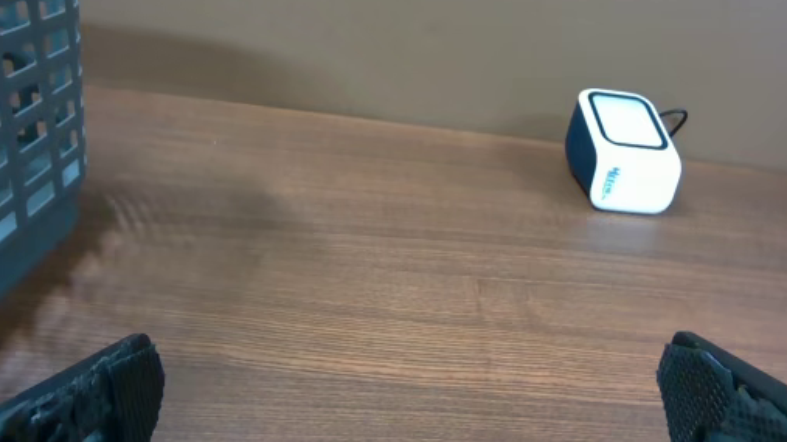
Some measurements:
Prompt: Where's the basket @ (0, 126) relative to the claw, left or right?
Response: From what I can see, left.

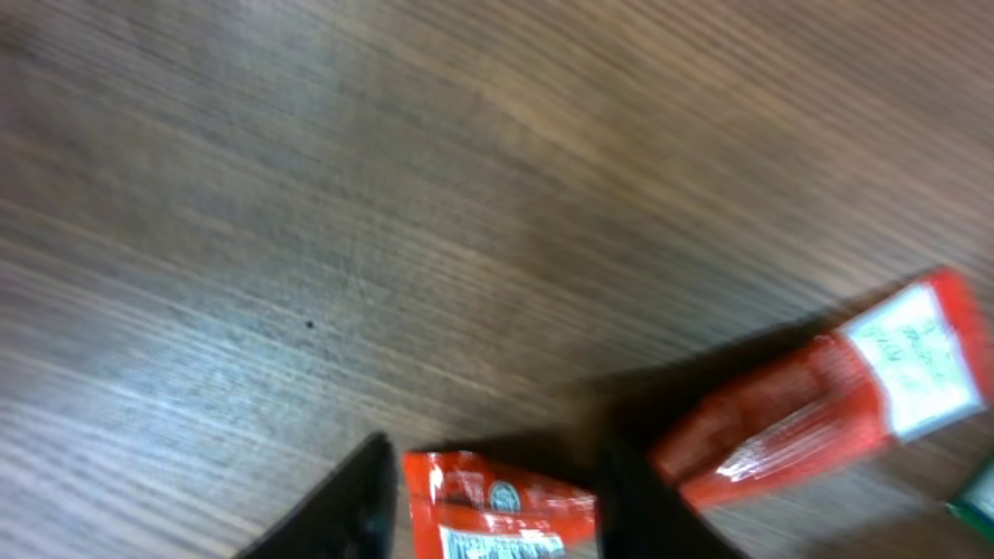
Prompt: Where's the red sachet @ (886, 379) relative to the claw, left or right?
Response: From what I can see, right.

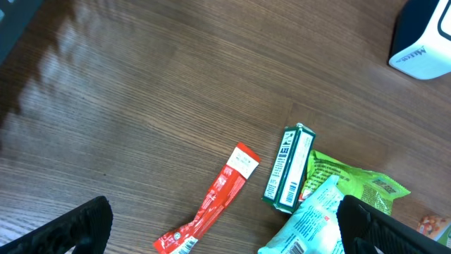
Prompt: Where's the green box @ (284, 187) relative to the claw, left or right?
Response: From what I can see, right.

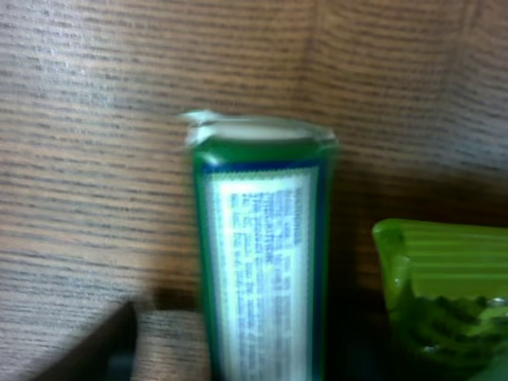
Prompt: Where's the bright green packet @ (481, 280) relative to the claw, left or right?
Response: From what I can see, right.

